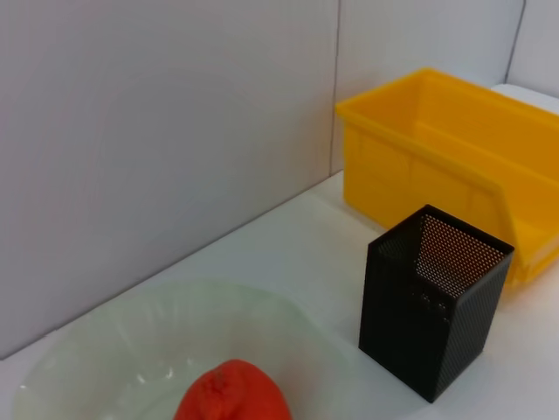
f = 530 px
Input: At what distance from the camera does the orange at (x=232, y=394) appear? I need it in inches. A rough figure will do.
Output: 13 in.
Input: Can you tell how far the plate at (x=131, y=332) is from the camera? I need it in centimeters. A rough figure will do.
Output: 41 cm.
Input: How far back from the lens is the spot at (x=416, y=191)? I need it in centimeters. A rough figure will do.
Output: 49 cm.
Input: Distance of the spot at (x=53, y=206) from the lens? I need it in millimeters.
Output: 405 mm.
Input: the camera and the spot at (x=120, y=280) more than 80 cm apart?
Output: Nope.
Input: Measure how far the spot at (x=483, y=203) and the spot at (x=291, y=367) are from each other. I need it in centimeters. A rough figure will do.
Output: 20 cm.
